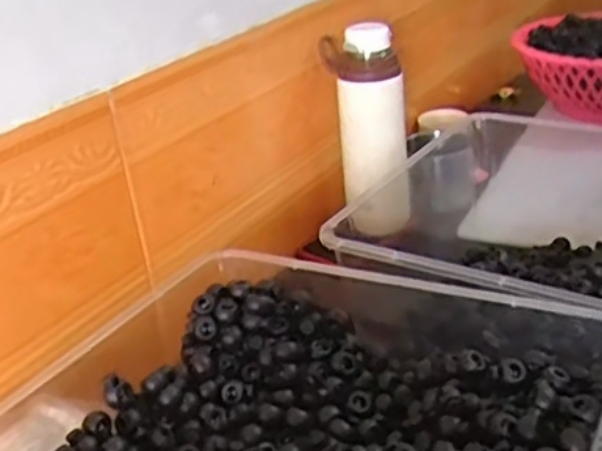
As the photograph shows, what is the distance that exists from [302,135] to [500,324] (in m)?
0.31

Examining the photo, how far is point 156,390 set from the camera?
49.6 cm

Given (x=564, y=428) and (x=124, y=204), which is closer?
(x=564, y=428)

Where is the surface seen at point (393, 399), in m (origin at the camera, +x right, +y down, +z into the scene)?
(0.060, 0.113, 0.498)

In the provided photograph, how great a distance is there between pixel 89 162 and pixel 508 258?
16.87 inches

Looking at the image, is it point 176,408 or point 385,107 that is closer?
point 176,408

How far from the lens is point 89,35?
560 millimetres

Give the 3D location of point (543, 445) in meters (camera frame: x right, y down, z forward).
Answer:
(0.128, 0.116, 0.403)

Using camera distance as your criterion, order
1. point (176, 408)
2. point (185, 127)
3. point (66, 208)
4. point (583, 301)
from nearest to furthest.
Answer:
point (583, 301) < point (176, 408) < point (66, 208) < point (185, 127)

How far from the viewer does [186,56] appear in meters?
0.64

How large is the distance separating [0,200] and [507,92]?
0.90 meters

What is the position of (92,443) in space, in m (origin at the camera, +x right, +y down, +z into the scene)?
(-0.122, 0.128, 0.455)

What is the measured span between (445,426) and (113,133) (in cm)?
32.6

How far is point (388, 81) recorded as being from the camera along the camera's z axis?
0.75m

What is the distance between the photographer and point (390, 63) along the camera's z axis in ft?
2.47

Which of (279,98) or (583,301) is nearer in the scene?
(583,301)

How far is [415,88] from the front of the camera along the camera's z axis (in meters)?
1.10

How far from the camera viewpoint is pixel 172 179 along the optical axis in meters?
0.65

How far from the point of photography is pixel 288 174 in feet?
2.70

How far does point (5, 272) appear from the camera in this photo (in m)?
0.53

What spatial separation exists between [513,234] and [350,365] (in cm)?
38.1

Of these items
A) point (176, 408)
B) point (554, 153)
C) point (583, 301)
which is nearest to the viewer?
point (583, 301)
